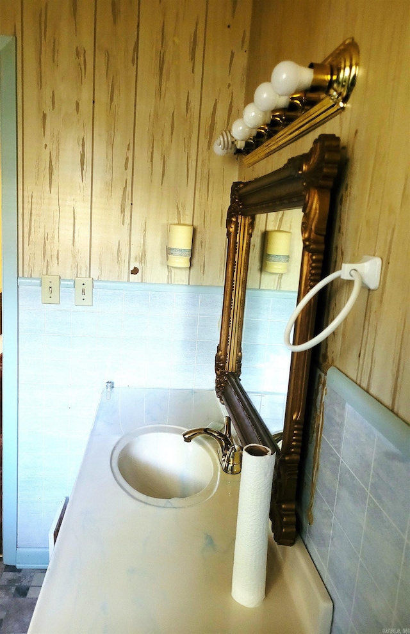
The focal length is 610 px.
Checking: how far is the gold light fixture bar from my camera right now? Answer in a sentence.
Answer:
The picture puts the gold light fixture bar at a depth of 3.9 feet.
